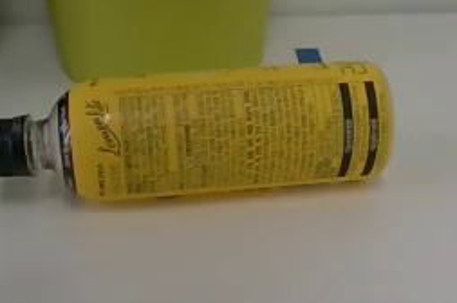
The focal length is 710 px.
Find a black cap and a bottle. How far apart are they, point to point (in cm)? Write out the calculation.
Black cap: at (6, 146), depth: about 35.3 cm
Bottle: at (177, 134), depth: about 34.3 cm
Difference across the image: about 8.6 cm
Depth difference = 35.3 - 34.3 = 1.0 cm
Straight-line distance = sqrt(difference across the image^2 + depth difference^2) = sqrt(8.6^2 + 1.0^2) = 8.7 cm
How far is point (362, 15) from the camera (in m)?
0.64
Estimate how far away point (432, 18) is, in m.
0.63
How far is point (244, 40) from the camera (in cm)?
50.3
